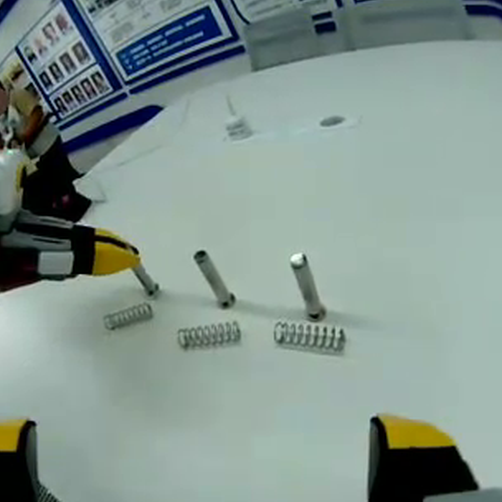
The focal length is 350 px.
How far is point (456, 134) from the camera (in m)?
0.335
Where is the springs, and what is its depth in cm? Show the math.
Location: (208, 334)
Edges: (179, 340), (240, 331)
Span in pixels = √((240 − 179)² + (340 − 331)²) = 62 px
Physical span ≈ 5.2 cm
Distance = focal length × physical span ÷ span in pixels = 350 × 5.2 ÷ 62 = 29.4 cm
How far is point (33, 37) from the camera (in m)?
2.655
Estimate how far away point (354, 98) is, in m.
0.545
